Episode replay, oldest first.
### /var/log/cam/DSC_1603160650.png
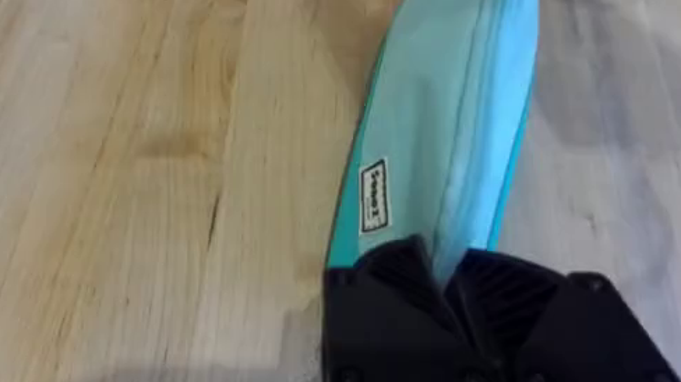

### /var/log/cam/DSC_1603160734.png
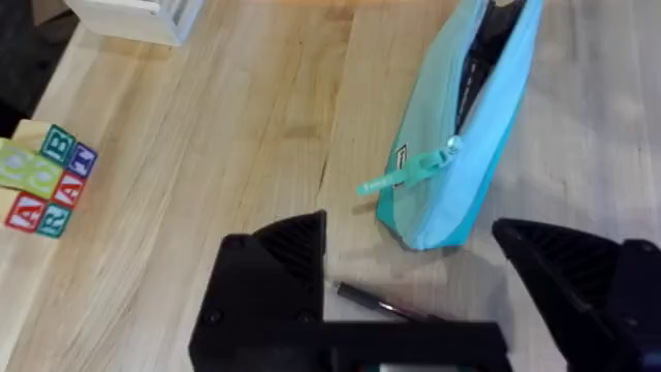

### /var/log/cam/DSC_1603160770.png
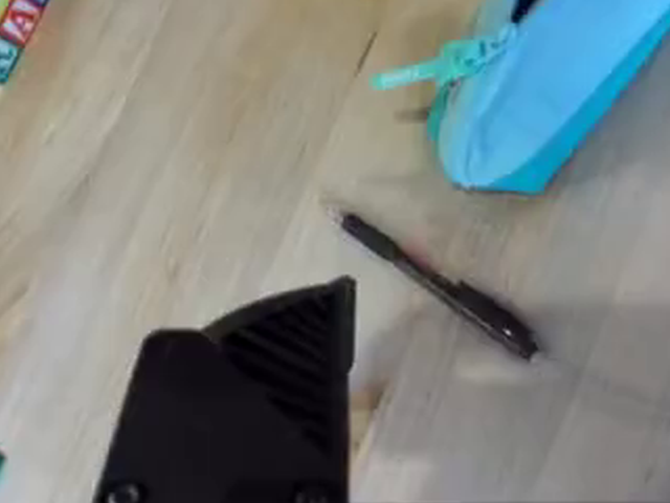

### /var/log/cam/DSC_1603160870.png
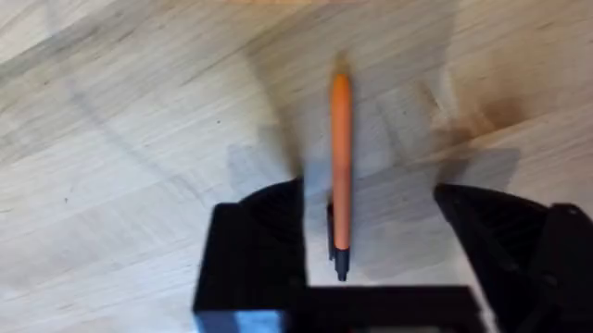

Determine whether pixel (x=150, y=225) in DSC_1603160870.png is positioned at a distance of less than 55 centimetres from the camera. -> Yes.
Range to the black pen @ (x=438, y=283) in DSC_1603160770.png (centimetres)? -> Approx. 41.4 centimetres.
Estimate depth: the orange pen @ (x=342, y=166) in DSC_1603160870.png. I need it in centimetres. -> Approx. 19.3 centimetres.
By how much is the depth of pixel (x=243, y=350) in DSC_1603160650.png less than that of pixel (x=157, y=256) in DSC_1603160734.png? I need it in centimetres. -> 9.7 centimetres.
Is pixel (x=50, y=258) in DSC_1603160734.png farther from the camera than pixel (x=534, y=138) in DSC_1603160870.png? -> Yes.
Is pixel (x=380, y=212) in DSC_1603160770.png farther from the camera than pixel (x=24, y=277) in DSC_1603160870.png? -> Yes.
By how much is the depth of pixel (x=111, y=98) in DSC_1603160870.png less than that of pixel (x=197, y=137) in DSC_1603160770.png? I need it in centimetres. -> 28.8 centimetres.
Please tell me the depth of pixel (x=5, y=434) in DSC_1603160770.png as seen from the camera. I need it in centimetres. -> Approx. 46.9 centimetres.
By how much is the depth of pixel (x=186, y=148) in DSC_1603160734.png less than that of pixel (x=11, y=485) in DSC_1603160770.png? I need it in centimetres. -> 9.7 centimetres.
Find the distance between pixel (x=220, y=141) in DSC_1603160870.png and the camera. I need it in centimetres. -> Approx. 19.4 centimetres.
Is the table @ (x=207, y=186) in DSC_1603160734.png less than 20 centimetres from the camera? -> No.
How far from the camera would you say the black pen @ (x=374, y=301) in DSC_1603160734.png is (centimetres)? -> Approx. 29.8 centimetres.
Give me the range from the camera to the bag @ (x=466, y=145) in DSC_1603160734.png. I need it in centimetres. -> Approx. 24.9 centimetres.
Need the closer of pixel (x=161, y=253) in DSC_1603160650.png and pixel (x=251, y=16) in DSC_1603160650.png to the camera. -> Pixel (x=161, y=253) in DSC_1603160650.png.
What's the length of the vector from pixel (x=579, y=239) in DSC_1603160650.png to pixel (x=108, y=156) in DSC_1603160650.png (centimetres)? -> Approx. 26.2 centimetres.
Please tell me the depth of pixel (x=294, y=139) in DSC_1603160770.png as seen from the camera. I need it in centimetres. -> Approx. 45.6 centimetres.
